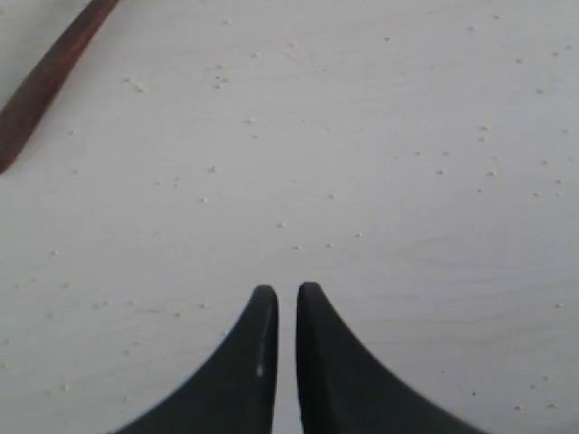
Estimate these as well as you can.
**Please give the horizontal and the vertical move that line up the jaws with the dark reddish-brown wooden spoon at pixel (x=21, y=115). A rough figure will do.**
Left 5 inches / up 1 inch

**From the tips of the fingers, how far forward along the approach axis is the dark reddish-brown wooden spoon? A rough figure will do.**
4 inches

